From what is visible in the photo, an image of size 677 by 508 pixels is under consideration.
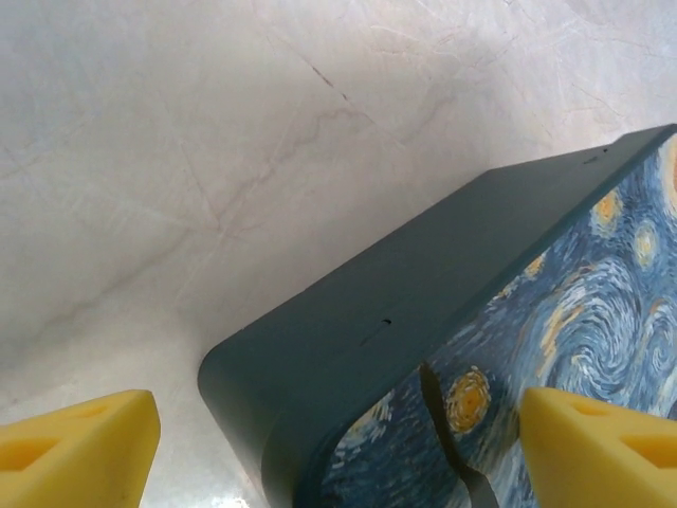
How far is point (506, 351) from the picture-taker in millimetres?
88

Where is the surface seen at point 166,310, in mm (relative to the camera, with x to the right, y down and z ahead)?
(-50, 16, 124)

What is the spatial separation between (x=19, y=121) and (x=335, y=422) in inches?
4.27

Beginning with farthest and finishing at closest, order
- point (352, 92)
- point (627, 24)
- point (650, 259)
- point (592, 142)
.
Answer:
point (627, 24)
point (592, 142)
point (352, 92)
point (650, 259)

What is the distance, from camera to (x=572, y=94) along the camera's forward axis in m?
0.239

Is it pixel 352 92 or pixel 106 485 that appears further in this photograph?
pixel 352 92

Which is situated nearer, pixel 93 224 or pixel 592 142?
pixel 93 224

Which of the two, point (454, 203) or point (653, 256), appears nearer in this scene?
point (653, 256)

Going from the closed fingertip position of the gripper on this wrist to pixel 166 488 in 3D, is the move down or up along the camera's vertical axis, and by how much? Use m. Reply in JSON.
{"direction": "down", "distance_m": 0.035}

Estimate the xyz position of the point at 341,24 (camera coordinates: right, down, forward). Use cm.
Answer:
(0.3, -8.7, 15.6)

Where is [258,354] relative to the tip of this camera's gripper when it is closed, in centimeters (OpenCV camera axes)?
(-2.0, -0.9, 1.6)

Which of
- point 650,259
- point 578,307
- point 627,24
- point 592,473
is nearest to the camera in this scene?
point 592,473

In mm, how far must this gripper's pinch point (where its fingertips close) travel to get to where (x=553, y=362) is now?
53

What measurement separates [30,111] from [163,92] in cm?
3.5

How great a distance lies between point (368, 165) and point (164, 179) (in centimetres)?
7.6

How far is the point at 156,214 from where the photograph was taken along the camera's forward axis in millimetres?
122

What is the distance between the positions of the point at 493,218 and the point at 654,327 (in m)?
0.059

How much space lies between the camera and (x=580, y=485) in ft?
0.233

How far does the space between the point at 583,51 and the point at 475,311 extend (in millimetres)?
242

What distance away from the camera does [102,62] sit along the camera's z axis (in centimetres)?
11.5

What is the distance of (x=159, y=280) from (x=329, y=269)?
2.31 inches

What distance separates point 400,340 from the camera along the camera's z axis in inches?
3.25

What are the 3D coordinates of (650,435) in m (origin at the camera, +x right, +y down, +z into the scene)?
(0.054, 0.031, 0.070)

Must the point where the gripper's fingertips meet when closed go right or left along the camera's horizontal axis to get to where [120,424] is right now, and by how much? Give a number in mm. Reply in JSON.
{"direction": "left", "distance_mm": 41}

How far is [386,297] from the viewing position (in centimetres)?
10.5

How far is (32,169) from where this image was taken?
107mm

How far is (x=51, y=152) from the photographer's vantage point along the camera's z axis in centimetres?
10.9
